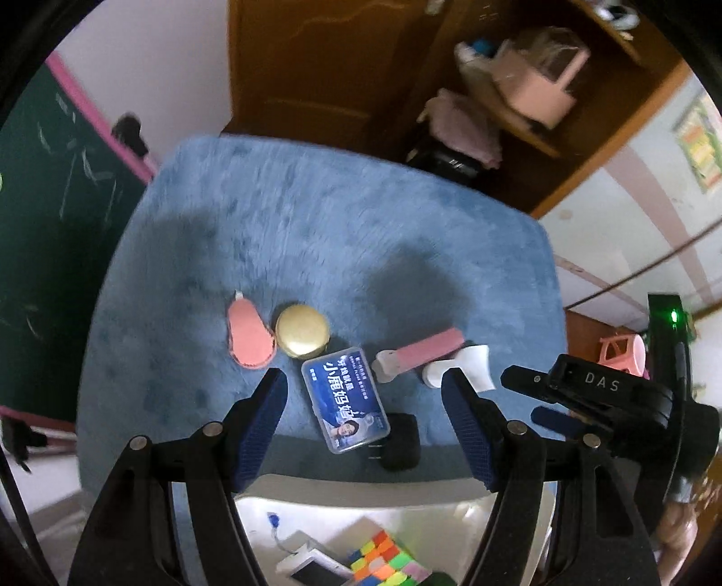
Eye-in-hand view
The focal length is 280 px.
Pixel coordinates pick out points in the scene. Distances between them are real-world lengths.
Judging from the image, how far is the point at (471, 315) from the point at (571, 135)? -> The distance is about 62.0 cm.
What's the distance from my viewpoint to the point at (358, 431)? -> Depth: 21.7 cm.
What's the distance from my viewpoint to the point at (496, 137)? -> Roughly 78.3 cm.
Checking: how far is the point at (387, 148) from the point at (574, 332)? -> Around 140.0 cm, point to point.
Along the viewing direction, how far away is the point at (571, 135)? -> 46.1 cm, roughly.
